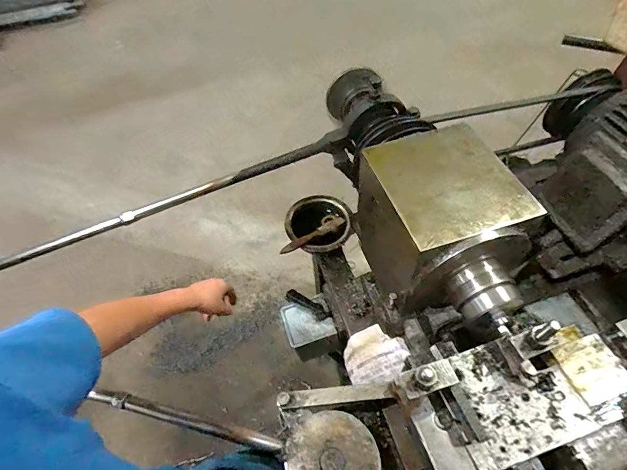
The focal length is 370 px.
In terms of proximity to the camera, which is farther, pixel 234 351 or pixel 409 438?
pixel 234 351

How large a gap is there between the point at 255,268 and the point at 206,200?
373 millimetres

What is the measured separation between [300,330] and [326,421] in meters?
0.31

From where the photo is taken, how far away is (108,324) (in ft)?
1.58

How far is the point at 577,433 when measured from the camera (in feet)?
1.22

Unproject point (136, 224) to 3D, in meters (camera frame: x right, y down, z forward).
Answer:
(-0.776, -0.046, 1.618)

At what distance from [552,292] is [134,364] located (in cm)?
132.7

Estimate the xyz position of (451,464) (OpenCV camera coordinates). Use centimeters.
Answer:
(13.6, 22.6, 36.3)

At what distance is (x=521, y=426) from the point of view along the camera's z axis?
37.7 cm

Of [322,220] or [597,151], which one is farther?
[322,220]

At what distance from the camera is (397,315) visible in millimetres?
524

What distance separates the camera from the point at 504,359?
1.346 feet

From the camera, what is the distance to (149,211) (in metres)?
0.60

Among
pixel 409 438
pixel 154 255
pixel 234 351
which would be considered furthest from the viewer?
pixel 154 255

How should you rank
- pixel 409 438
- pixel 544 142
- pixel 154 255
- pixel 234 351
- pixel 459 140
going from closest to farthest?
pixel 409 438 → pixel 459 140 → pixel 544 142 → pixel 234 351 → pixel 154 255

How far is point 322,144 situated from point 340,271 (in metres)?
0.25

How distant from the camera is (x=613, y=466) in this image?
397mm

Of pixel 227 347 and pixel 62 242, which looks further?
pixel 227 347

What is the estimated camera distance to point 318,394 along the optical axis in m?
0.43

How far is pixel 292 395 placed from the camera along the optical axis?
42.6cm

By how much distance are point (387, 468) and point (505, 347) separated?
0.19 meters

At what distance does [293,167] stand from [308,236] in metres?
0.94

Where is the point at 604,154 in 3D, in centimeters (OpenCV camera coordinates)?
(40.5, -11.1, 51.2)
